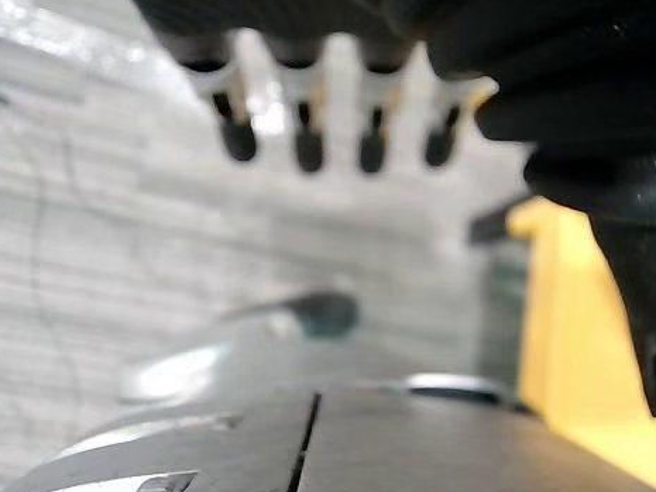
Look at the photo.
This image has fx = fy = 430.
- the point at (605, 488) ↔ the grey floor @ (27, 240) distance: 0.562 metres
- the point at (644, 199) ↔ the point at (302, 155) distance: 0.159 metres
- the point at (191, 192) ↔ the point at (59, 40) distance: 0.243 metres
